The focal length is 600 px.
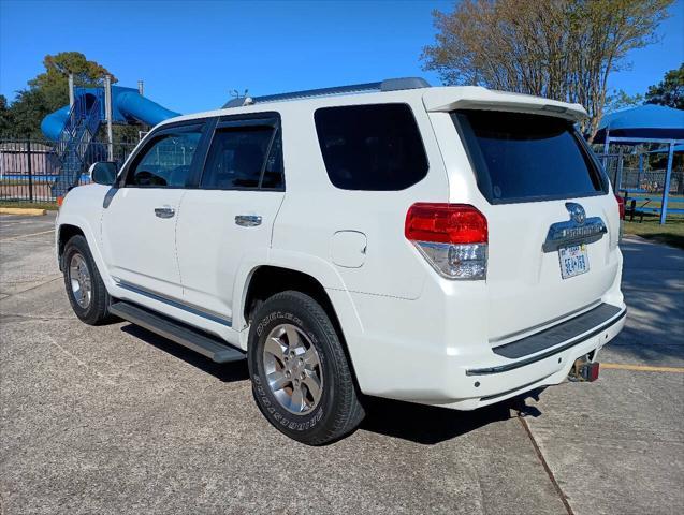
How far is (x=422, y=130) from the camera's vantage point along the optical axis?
2982 mm

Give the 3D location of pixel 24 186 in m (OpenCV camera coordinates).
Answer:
(-12.47, -2.80, 23.59)

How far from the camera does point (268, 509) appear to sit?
2898 mm

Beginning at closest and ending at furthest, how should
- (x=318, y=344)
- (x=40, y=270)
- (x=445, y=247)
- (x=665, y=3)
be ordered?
(x=445, y=247), (x=318, y=344), (x=40, y=270), (x=665, y=3)

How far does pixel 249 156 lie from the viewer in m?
3.95

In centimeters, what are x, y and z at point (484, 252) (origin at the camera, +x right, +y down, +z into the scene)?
(67, -2, 282)

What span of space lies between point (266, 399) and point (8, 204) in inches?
735

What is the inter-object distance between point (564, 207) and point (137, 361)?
3.47 meters

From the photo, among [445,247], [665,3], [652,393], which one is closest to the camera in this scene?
[445,247]

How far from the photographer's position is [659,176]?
1170 inches

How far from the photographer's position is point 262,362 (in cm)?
372

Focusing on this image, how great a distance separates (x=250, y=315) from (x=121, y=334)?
2289 mm

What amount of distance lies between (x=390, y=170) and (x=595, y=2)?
16580 millimetres

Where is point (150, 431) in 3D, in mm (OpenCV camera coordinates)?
(-1160, 1059, 3652)

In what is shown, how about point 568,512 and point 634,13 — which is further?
point 634,13

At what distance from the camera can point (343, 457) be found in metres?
3.40

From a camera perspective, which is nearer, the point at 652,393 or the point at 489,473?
the point at 489,473

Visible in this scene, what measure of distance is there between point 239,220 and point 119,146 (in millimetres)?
20160

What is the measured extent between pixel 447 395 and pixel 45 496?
2.03m

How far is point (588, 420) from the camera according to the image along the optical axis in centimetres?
398

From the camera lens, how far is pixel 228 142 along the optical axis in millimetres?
4145

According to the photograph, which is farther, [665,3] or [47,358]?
[665,3]

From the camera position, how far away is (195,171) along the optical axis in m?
4.30
